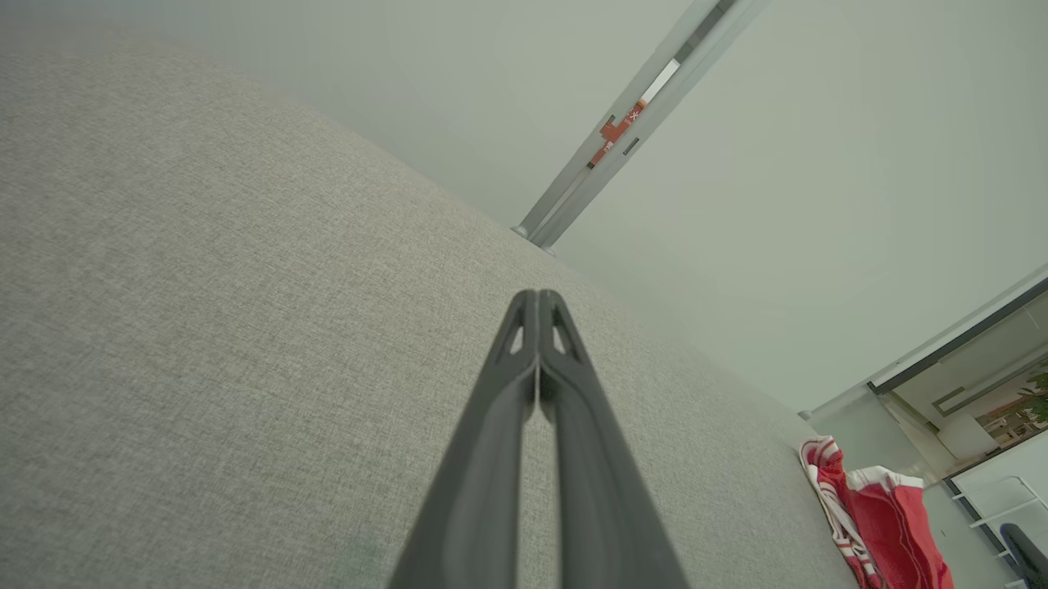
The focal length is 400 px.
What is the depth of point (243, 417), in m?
0.16
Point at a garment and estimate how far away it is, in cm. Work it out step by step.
Pixel: (868, 516)
Edges: (832, 535), (923, 496)
Span in pixels = sqrt((923 - 832)**2 + (535 - 496)**2) = 99 px
Real span ~ 10.0 cm
Distance from the camera = focal length * real span / span in pixels = 400 * 10.0 / 99 = 40.4 cm
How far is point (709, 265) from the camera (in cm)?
82.5
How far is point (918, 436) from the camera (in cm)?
328.8
